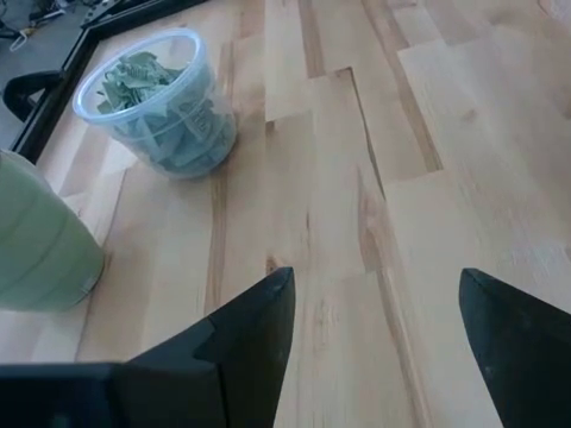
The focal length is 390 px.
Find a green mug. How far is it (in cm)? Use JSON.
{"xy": [32, 259], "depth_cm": 23.7}
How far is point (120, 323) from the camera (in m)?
0.262
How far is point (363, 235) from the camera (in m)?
0.250
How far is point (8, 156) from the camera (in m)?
0.238
